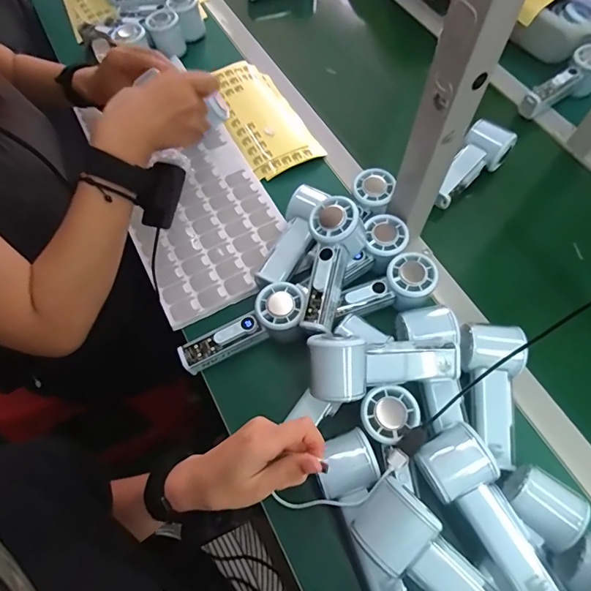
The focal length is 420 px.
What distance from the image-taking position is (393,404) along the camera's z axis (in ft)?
1.358

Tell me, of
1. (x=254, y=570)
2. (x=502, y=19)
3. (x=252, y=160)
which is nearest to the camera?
(x=502, y=19)

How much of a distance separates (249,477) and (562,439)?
32.3cm

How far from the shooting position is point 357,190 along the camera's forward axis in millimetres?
543

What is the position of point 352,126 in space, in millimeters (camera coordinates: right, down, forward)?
(159, -468, 1153)

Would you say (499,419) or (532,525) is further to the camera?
(499,419)

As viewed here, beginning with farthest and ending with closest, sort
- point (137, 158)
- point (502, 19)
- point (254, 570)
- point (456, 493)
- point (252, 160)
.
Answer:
point (252, 160)
point (254, 570)
point (137, 158)
point (456, 493)
point (502, 19)

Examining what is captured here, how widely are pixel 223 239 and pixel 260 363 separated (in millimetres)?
178

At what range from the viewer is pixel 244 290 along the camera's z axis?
528 mm

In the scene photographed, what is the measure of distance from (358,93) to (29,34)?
811mm

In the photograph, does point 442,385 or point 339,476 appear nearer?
point 339,476

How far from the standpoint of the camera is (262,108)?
0.679 meters

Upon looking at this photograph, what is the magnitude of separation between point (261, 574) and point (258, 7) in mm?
1048

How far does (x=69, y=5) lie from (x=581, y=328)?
1.238 m

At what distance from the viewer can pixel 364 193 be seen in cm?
54.3

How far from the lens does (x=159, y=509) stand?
0.353m

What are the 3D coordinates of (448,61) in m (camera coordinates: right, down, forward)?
(0.129, -0.197, 0.350)

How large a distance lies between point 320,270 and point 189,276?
0.604ft

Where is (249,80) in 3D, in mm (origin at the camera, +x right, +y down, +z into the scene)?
(-79, -370, 716)

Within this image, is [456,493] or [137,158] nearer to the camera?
[456,493]

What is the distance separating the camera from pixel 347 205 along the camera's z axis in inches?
18.30

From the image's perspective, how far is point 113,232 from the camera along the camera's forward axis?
408 mm

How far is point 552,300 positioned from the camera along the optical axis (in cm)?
79.2
